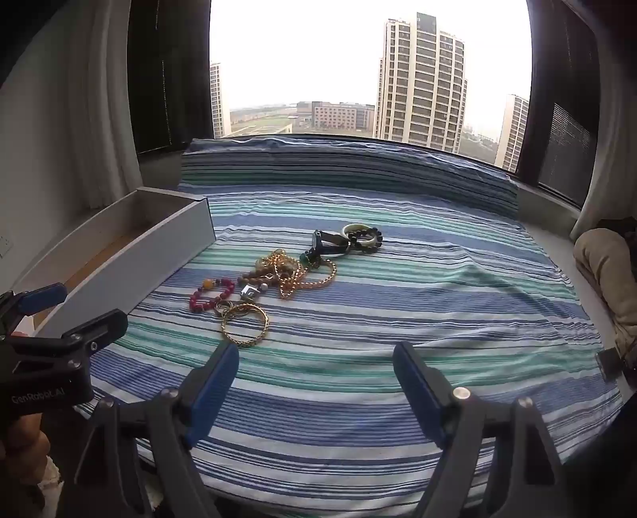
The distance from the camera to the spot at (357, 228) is 51.1 centimeters.
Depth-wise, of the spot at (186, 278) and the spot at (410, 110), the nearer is the spot at (186, 278).
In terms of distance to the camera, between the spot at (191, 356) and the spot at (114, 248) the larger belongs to the spot at (114, 248).
